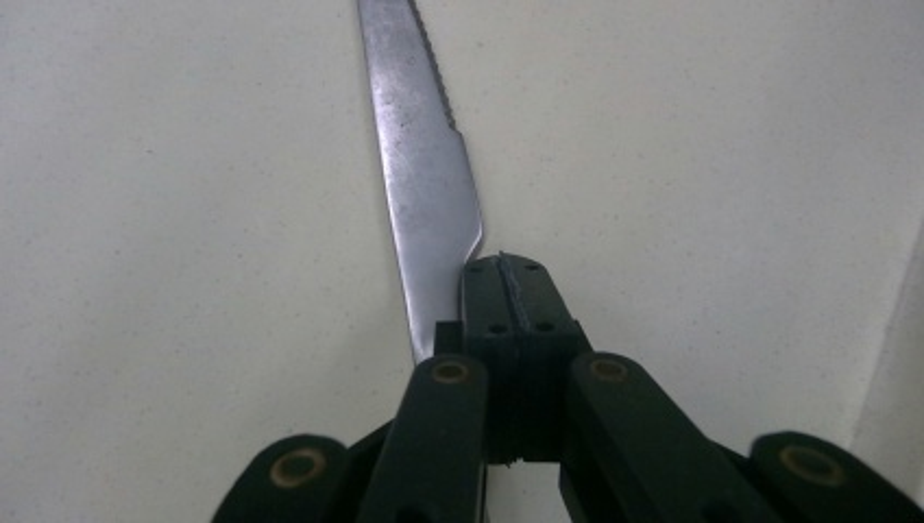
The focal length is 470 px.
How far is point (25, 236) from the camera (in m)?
0.106
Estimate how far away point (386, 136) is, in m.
0.109
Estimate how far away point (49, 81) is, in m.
0.111
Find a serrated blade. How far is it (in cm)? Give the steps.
Pixel: (434, 212)
Edge pixels: (386, 181), (470, 167)
Size in pixels = √((470 − 386)² + (181 − 167)²) = 85 px
True size ≈ 1.9 cm
Depth = focal length × true size / size in pixels = 470 × 1.9 / 85 = 10.5 cm
